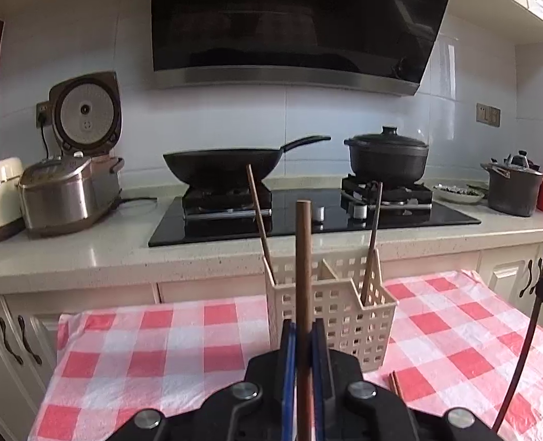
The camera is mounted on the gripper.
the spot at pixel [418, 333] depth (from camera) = 442 mm
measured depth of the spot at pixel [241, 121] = 1060 mm
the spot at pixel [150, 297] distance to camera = 550 mm
